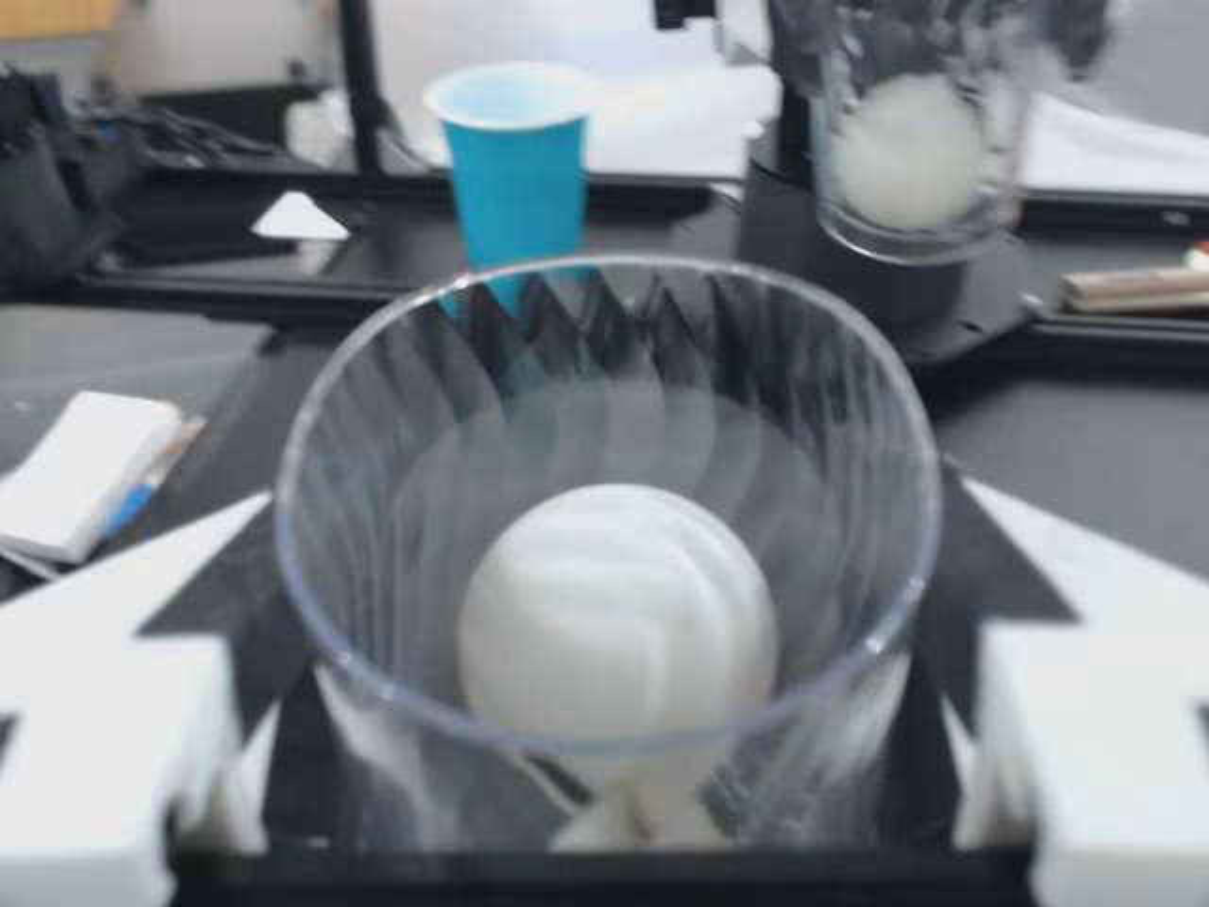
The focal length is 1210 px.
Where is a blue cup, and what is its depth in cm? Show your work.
Pixel: (505, 218)
Edge pixels: (453, 173), (583, 149)
Size in the image = √((583 - 453)² + (173 - 149)²) = 132 px
True size ≈ 7.3 cm
Depth = focal length · true size / size in the image = 1210 · 7.3 / 132 = 66.9 cm
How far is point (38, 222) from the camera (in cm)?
71.9
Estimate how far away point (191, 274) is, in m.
0.715
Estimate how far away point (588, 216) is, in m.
0.800
